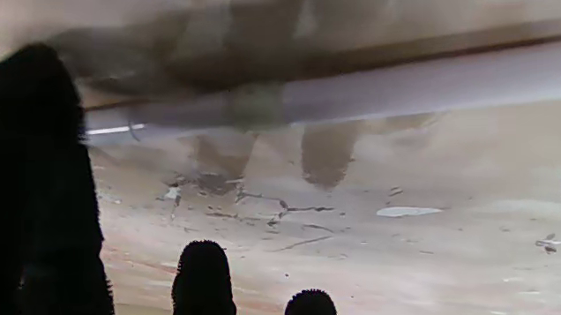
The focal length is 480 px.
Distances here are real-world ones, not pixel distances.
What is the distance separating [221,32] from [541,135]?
6.5 cm

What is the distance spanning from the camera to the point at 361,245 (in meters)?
0.192

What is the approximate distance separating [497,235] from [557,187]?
0.041 metres

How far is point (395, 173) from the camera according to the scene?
0.126 metres

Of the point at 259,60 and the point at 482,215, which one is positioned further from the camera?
the point at 482,215

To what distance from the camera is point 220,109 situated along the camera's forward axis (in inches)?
3.86

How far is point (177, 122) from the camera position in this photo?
0.103 meters

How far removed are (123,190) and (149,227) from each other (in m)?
0.046

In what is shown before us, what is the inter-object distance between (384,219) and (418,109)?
74 mm

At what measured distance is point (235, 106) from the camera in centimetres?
9.7

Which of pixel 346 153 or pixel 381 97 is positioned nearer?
pixel 381 97

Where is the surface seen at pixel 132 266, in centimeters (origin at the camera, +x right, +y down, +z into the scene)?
(-9.7, 7.2, 30.3)

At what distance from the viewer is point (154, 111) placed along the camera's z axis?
102mm

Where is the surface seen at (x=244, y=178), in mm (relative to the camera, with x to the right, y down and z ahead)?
(-11, 6, 137)

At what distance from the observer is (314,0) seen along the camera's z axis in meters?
0.073

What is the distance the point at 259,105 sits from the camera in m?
0.096

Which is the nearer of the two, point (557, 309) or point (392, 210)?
point (392, 210)
